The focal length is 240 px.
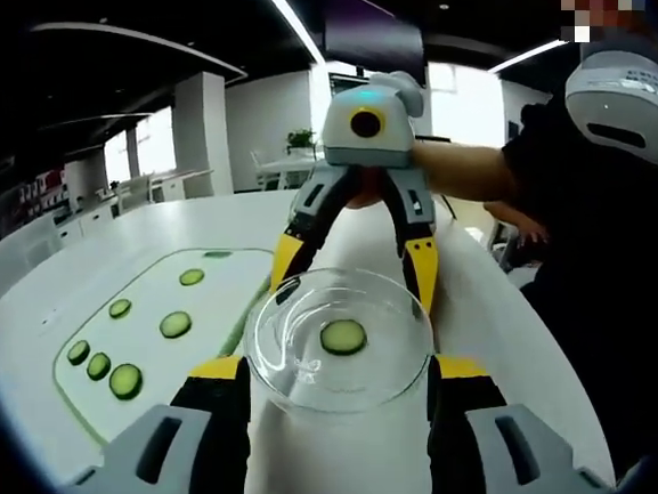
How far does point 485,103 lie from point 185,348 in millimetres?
5538

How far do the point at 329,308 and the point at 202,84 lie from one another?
15.282 ft

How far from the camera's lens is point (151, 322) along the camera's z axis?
17.6 cm

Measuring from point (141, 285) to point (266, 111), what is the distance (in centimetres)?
505.8

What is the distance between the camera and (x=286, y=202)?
596 millimetres

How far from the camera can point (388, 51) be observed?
0.697 m

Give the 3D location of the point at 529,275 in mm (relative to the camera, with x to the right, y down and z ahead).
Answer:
(416, 63, 371)

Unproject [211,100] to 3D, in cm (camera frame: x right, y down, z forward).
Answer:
(-216.1, -261.2, 340.3)

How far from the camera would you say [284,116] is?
4.296 meters

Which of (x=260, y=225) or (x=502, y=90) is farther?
(x=502, y=90)

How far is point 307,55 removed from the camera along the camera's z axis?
3.545m

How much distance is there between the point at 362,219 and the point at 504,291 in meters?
0.277

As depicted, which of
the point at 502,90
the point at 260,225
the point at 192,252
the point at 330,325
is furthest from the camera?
the point at 502,90

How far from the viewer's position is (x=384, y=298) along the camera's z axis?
0.518 feet

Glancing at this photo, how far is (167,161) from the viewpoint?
4.198 metres

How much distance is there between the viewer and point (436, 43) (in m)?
2.792

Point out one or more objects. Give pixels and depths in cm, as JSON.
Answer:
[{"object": "dish", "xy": [340, 339], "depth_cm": 15.2}, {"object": "board", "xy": [148, 305], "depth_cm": 20.1}, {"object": "table", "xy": [502, 339], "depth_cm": 14.2}]
